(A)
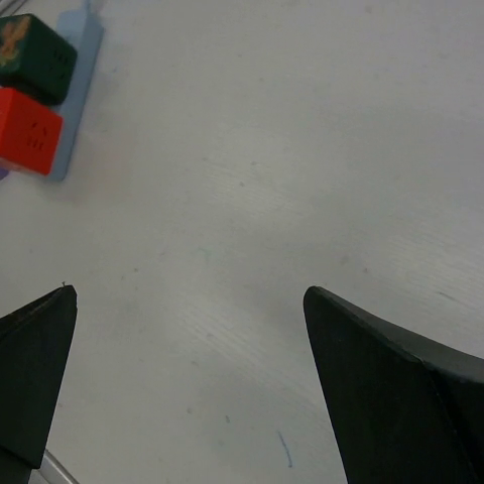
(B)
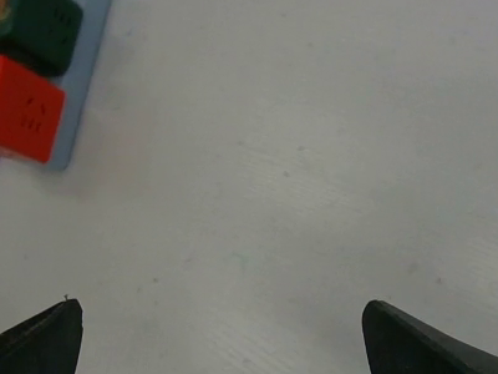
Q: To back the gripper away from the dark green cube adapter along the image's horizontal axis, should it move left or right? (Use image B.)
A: right
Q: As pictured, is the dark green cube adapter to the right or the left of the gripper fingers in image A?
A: left
